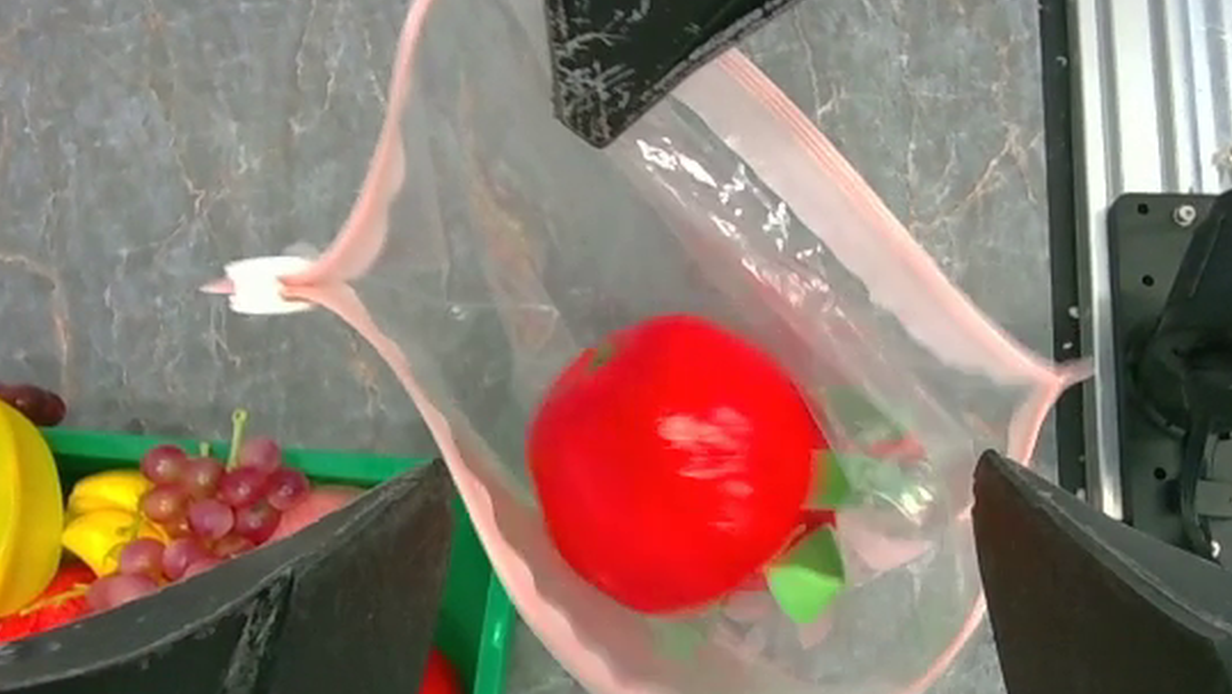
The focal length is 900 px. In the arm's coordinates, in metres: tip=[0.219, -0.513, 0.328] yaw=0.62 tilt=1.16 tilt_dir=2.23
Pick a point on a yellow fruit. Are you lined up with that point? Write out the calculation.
Yellow fruit: at (17, 486)
Where the gripper would land if it went straight down: (770, 578)
Offset right in the picture ≈ -0.318 m
Offset up in the picture ≈ 0.035 m
Picture right, in the arm's axes = (cos(yaw), sin(yaw)) = (cos(0.62), sin(0.62)) = (0.814, 0.581)
Picture up, in the arm's axes = (-sin(yaw), cos(yaw)) = (-0.581, 0.814)
Move = offset right × picture right + offset up × picture up = -0.318 × (0.814, 0.581) + 0.035 × (-0.581, 0.814) = (-0.279, -0.156) m
New position = tip + move = (0.219, -0.513) + (-0.279, -0.156) = (-0.060, -0.669) m
Distance to move = √((-0.279)² + (-0.156)²) = 0.320 m
Lined up (within 0.02 m)? 0.320 ≥ 0.02, so no
